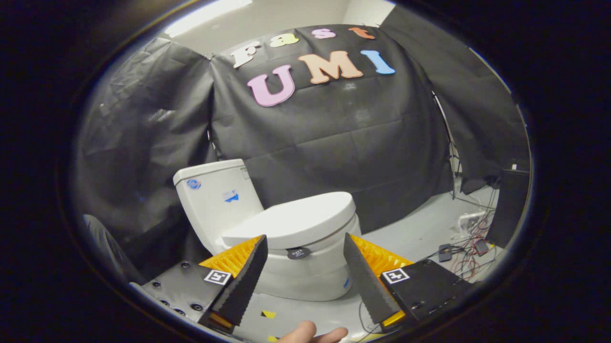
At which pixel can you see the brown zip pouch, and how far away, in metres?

not in view

